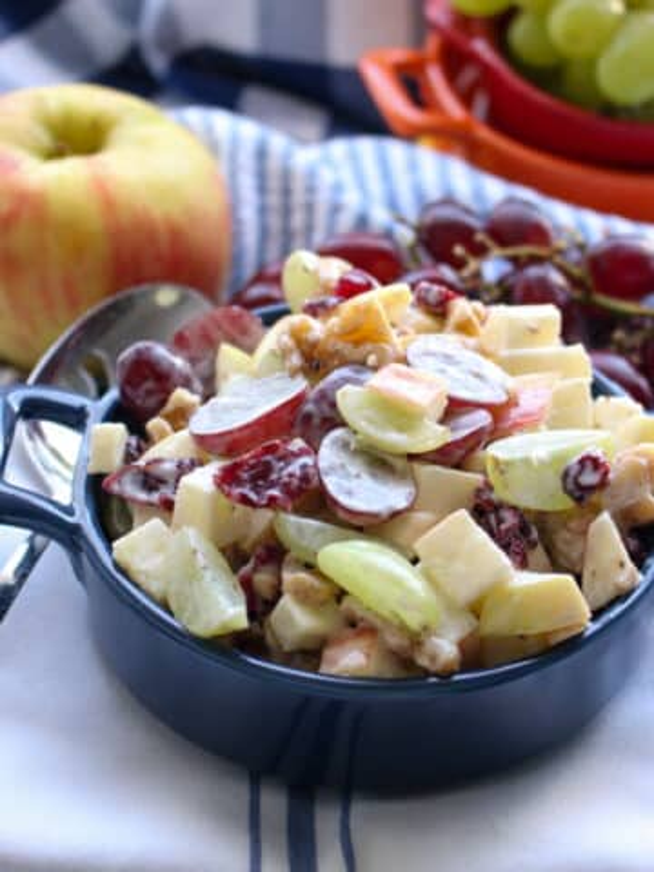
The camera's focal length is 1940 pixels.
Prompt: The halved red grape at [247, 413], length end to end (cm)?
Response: 2.3

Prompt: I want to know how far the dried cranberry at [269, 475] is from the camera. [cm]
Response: 34.2

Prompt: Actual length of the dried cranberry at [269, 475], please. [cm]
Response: 1.8

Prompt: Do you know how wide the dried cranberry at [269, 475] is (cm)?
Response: 1.1

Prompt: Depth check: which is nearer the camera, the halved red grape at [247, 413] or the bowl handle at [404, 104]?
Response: halved red grape

